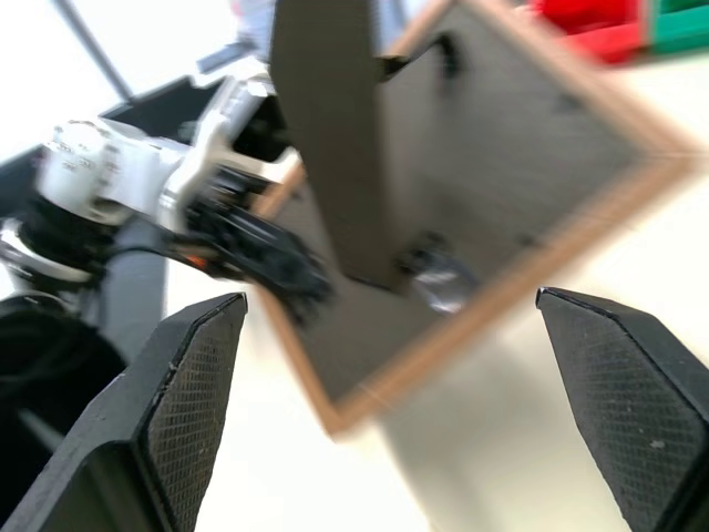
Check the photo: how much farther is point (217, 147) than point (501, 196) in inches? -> 2
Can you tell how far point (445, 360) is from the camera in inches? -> 7
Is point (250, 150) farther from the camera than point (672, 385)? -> yes
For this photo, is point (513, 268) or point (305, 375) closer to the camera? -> point (513, 268)
